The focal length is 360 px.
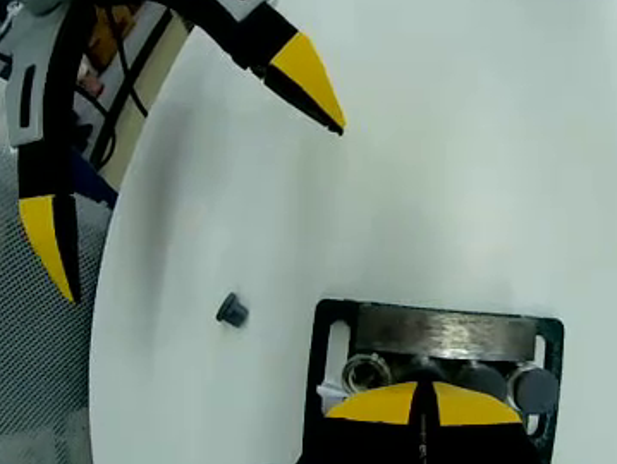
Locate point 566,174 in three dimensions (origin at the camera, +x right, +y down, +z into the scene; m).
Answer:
(0.160, -0.036, 0.185)

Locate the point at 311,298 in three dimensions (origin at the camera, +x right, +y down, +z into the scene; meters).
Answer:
(0.001, 0.038, 0.208)

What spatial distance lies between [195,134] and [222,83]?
49mm

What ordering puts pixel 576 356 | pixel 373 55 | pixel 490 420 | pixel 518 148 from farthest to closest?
pixel 373 55, pixel 518 148, pixel 576 356, pixel 490 420

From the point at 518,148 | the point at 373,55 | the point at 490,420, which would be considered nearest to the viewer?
the point at 490,420

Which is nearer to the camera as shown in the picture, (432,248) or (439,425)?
(439,425)

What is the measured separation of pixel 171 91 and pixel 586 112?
335 mm

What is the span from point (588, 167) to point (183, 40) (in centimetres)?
170.6

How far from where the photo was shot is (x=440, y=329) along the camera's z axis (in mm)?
145

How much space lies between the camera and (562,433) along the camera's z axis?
0.146 meters

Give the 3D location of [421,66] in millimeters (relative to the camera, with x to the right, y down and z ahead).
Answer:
(76, -120, 233)

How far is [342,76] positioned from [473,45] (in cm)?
10.3

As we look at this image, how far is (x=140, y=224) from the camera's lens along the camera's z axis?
25.8 centimetres

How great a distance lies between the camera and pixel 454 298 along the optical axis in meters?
0.186

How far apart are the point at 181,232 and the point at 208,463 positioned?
15.3cm

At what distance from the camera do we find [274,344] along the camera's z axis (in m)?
0.207

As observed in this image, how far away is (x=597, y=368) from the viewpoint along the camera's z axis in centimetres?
15.0

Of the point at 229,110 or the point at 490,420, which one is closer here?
the point at 490,420

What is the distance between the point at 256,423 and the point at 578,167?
10.18 inches

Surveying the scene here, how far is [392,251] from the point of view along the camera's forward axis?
20.3cm

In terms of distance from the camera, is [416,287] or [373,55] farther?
[373,55]

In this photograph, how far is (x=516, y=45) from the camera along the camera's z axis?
21.9 centimetres

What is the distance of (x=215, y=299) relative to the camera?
8.82 inches
